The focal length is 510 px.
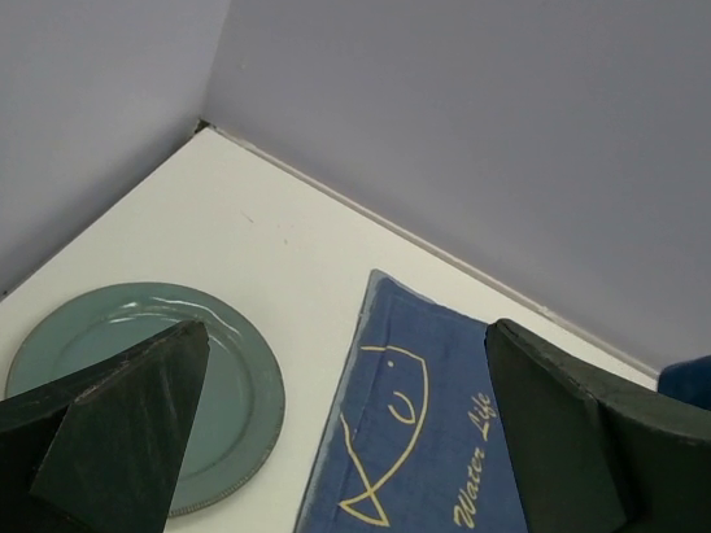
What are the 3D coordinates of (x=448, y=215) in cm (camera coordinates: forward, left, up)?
(76.6, -14.0, 7.6)

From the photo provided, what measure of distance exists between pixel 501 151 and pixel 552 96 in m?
0.093

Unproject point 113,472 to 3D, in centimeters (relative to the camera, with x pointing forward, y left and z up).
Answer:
(9.7, 4.6, -4.0)

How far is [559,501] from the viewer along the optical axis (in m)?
0.097

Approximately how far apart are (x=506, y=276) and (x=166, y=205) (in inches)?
20.27

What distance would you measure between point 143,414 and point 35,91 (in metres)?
0.385

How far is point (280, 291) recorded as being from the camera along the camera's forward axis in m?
0.583

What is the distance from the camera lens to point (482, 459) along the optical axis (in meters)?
0.530

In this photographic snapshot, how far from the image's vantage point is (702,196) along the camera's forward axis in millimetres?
652

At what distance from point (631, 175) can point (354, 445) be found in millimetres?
499

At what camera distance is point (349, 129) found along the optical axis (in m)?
0.719

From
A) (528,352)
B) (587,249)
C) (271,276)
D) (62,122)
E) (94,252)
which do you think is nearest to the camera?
(528,352)

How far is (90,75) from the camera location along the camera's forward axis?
1.470 ft

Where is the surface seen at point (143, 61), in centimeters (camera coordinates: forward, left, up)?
(52.4, 21.7, 21.0)

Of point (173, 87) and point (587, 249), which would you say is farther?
point (587, 249)

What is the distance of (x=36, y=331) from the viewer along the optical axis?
1.368ft

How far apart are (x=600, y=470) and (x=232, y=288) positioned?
50.5 centimetres

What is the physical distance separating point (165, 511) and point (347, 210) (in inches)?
25.08

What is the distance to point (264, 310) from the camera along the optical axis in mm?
553

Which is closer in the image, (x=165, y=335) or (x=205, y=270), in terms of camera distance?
(x=165, y=335)

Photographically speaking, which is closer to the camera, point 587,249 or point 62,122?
point 62,122

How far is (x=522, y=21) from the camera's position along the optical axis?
58.3 centimetres

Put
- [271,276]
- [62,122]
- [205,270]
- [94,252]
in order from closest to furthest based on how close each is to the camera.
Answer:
[62,122], [94,252], [205,270], [271,276]
